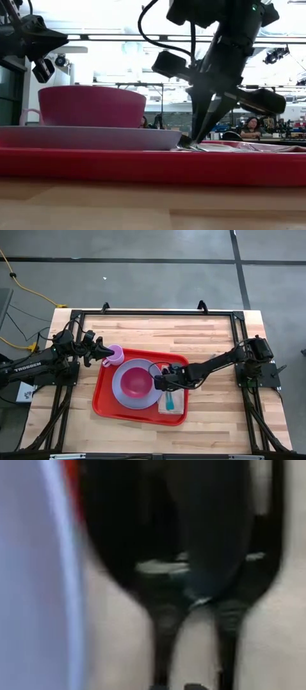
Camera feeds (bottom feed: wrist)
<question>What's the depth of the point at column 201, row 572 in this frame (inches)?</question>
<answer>4.8 inches.</answer>
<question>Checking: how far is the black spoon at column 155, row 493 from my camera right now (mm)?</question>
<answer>123 millimeters.</answer>
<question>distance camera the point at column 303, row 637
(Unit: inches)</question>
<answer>4.6 inches.</answer>
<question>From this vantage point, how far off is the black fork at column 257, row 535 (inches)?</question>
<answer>4.7 inches.</answer>
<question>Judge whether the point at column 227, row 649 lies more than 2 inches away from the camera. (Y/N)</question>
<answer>Y.</answer>
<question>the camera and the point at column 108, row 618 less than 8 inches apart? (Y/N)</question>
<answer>Y.</answer>
